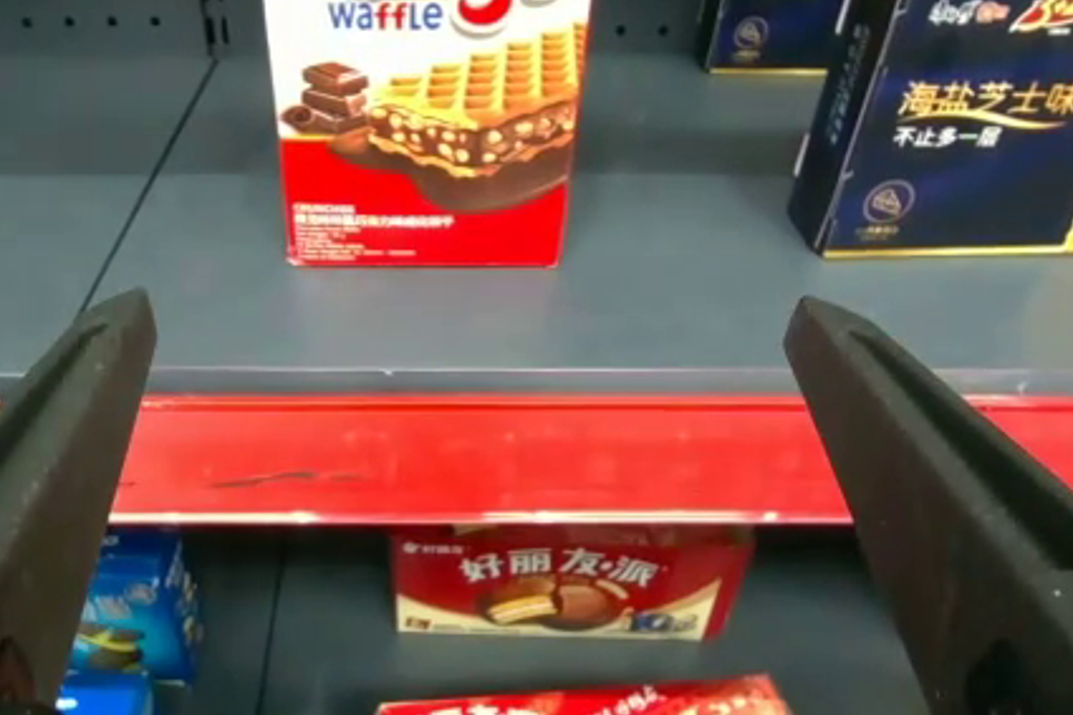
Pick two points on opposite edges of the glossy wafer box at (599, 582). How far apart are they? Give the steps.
Physical size ≈ 24.4 cm
Edge pixels: (395, 582), (741, 582)
Size in pixels = 741 - 395 = 346 px
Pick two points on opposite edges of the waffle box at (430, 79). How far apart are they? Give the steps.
Physical size ≈ 9.4 cm
Edge pixels: (273, 79), (581, 79)
Size in pixels = 581 - 273 = 308 px
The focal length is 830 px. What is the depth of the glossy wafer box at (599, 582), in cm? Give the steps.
Depth = focal length · physical size / size in pixels = 830 · 24.4 / 346 = 58.5 cm
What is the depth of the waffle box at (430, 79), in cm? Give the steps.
Depth = focal length · physical size / size in pixels = 830 · 9.4 / 308 = 25.3 cm
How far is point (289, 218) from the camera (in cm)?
28.2
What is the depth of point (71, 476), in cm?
9.2
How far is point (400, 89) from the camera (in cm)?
25.4
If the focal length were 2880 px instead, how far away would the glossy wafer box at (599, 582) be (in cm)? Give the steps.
Depth = focal length · physical size / size in pixels = 2880 · 24.4 / 346 = 203.1 cm
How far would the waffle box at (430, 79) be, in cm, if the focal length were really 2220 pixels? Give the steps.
Depth = focal length · physical size / size in pixels = 2220 · 9.4 / 308 = 67.8 cm
